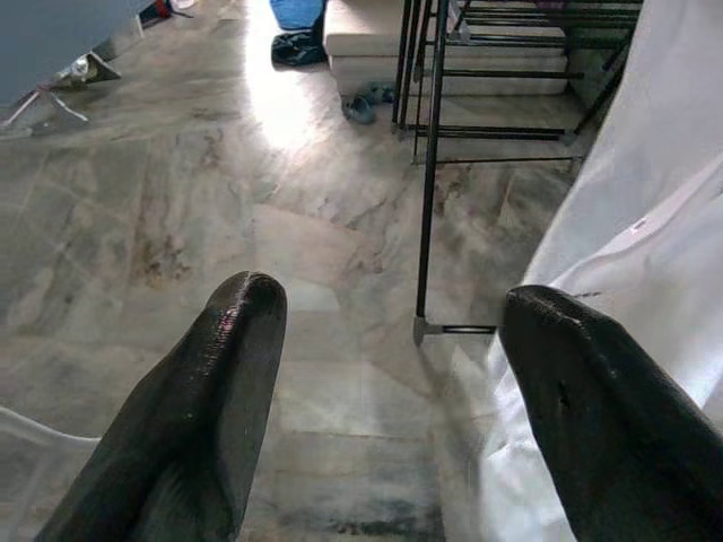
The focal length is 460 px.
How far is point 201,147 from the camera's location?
1321 mm

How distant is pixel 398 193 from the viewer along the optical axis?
1.188 meters

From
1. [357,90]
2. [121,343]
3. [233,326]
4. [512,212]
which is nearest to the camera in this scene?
[233,326]

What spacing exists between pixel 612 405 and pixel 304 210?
43.65 inches

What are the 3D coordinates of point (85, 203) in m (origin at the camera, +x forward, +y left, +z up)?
(1.147, 0.707, 0.169)

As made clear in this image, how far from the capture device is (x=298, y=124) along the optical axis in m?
1.410

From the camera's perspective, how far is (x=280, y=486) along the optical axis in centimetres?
71.7

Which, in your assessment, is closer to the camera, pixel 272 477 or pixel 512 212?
pixel 272 477

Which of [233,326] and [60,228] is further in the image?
[60,228]

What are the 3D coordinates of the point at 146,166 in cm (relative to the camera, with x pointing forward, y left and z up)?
(125.8, 60.5, 28.8)

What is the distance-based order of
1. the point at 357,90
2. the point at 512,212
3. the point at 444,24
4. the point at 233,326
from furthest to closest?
the point at 357,90, the point at 512,212, the point at 444,24, the point at 233,326

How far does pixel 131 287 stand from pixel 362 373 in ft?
1.741

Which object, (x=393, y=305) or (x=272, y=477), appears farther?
(x=393, y=305)

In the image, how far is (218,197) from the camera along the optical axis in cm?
117.6

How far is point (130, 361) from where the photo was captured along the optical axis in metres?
0.863

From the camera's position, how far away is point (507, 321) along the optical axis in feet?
0.341

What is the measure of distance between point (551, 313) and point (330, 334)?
0.832m

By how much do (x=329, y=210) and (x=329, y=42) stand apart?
0.617 meters

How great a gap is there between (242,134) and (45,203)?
0.546 meters

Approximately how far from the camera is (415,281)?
988 millimetres

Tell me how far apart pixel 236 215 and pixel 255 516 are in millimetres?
692

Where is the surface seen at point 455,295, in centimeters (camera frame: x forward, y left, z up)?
(96.0, -19.0, -5.2)

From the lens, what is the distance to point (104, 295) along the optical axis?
0.957 m
